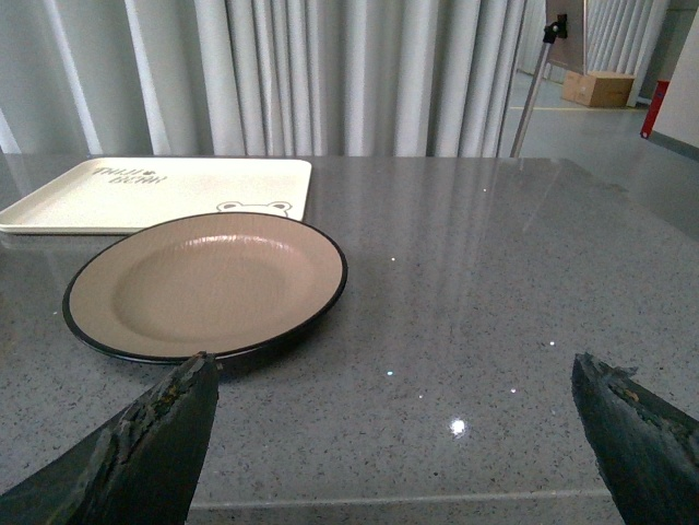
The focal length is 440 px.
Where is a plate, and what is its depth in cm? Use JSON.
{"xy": [224, 284], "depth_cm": 40.5}
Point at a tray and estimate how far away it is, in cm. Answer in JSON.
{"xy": [107, 196], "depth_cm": 62.7}
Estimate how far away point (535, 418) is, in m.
0.295
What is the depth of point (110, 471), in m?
0.064
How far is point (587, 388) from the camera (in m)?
0.095
